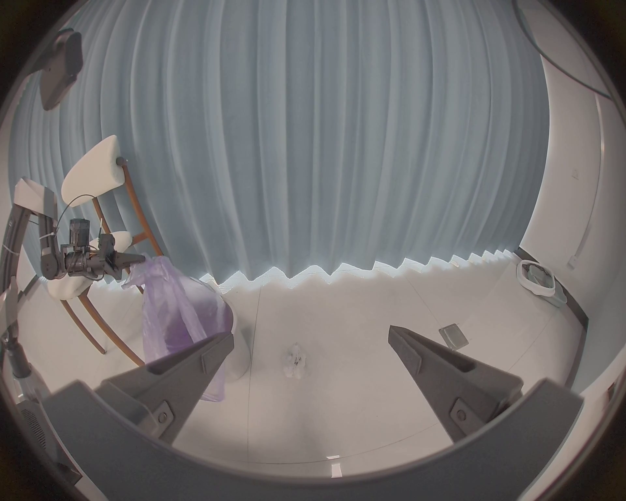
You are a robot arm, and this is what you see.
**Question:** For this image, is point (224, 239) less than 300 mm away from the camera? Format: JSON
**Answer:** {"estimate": false}

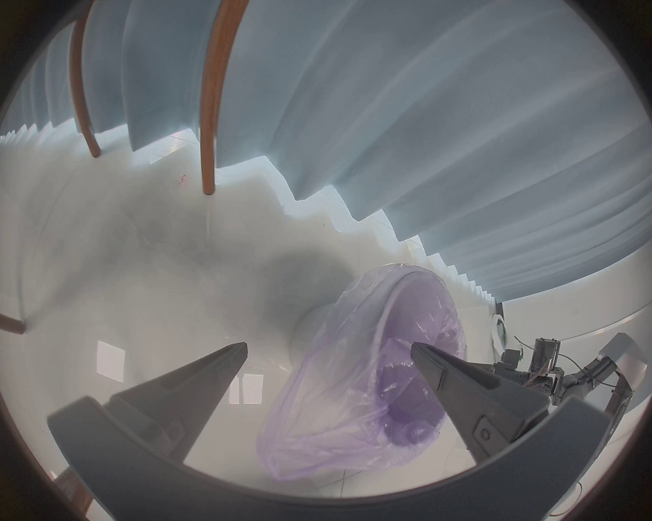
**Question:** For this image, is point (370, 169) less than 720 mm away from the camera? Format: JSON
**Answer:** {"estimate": true}

